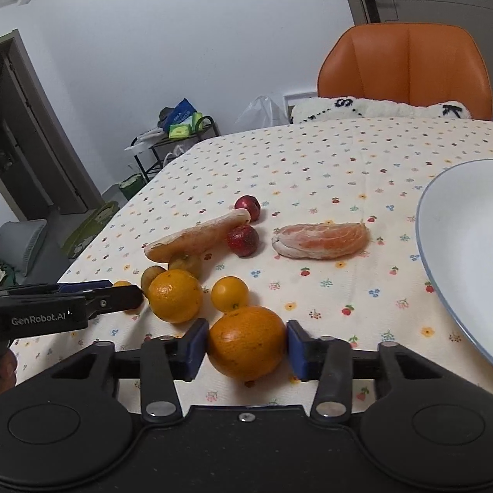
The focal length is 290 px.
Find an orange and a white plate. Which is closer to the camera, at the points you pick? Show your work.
Orange: at (248, 339), depth: about 13.3 cm
White plate: at (483, 214), depth: about 16.5 cm
Compare the depths: 13.3 < 16.5
Closer to the camera: orange
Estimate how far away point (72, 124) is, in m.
2.072
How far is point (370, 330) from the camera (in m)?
0.152
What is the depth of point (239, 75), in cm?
148.8
